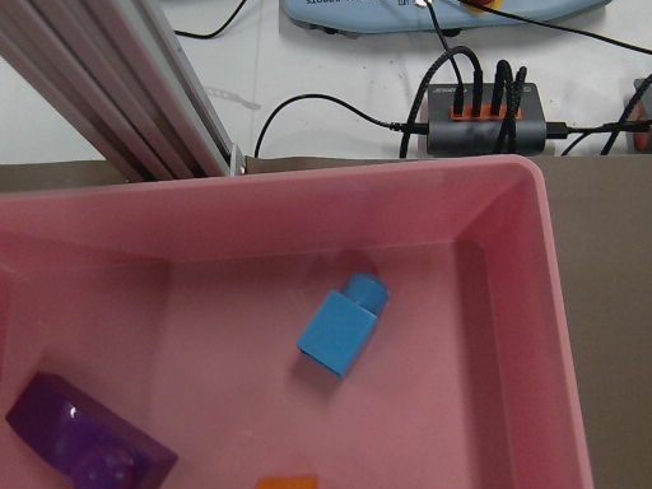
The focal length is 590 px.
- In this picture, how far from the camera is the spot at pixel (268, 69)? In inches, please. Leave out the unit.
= 21.5
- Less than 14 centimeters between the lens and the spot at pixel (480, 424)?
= No
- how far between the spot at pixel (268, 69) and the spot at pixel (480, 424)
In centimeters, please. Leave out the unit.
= 36.8
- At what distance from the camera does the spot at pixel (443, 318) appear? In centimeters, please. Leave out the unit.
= 35.4
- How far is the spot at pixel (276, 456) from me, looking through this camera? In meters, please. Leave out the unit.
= 0.340
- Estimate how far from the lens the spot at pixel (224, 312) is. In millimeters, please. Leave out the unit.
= 367
